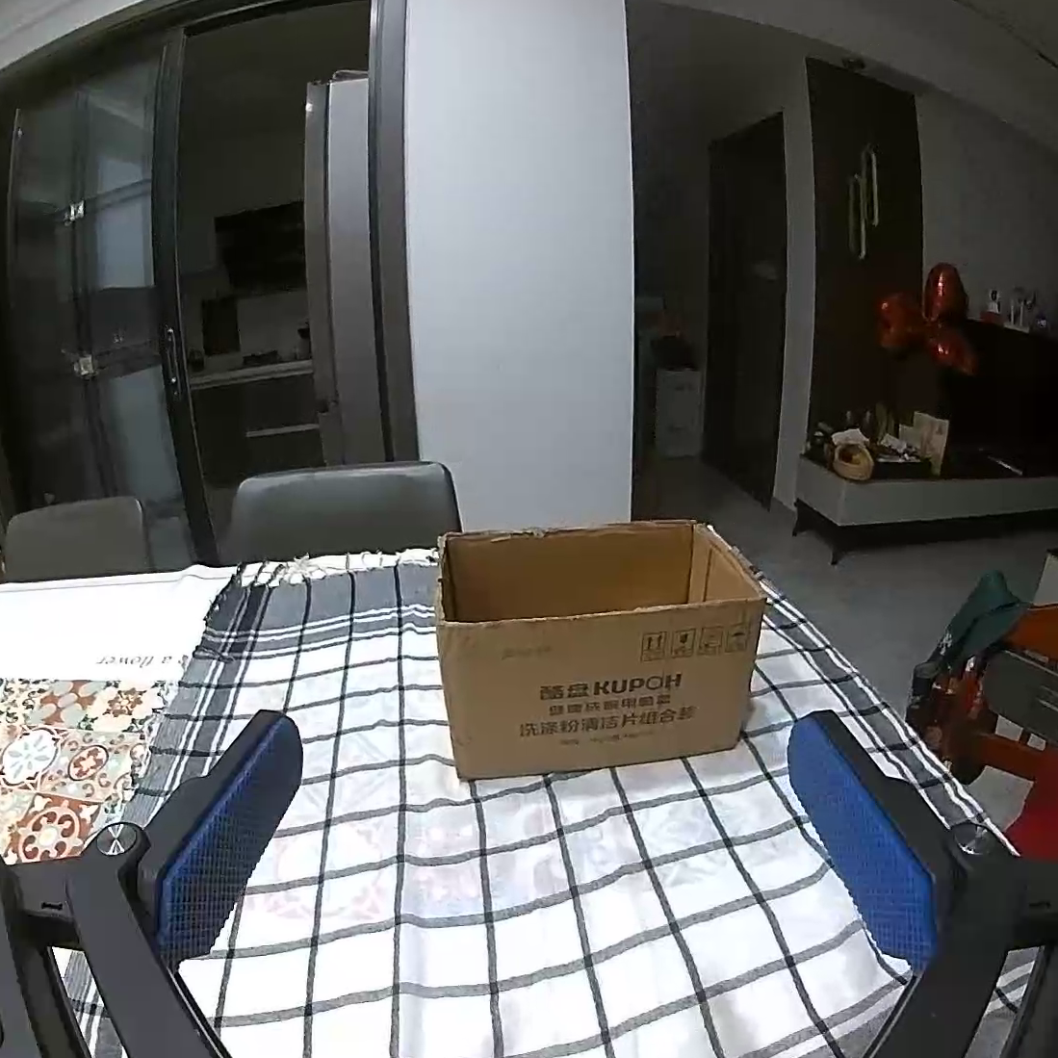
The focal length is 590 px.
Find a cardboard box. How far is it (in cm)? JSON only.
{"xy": [597, 646], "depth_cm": 39.5}
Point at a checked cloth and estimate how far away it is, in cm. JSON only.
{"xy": [634, 950], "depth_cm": 30.0}
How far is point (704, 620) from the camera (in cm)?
39.7
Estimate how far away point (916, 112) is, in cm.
189.2
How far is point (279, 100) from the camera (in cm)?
248.1
